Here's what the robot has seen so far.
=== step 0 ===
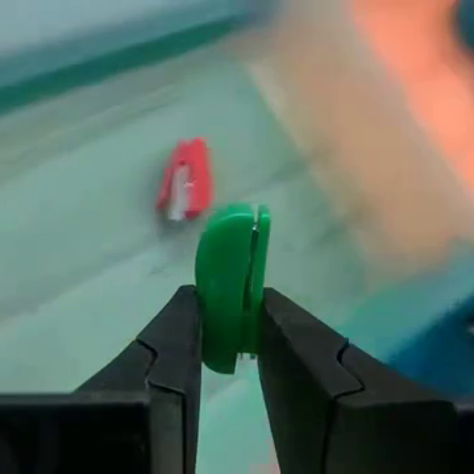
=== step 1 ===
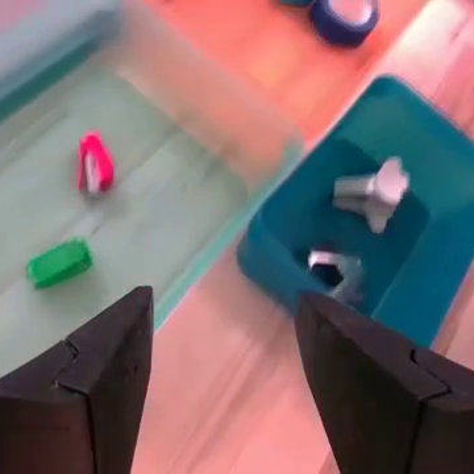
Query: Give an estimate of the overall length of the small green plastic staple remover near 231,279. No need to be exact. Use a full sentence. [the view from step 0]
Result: End to end, the small green plastic staple remover near 231,279 spans about 4cm.
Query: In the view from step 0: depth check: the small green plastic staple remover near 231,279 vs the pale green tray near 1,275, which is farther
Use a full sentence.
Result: In terms of distance to the camera, between the small green plastic staple remover near 231,279 and the pale green tray near 1,275 the larger belongs to the pale green tray.
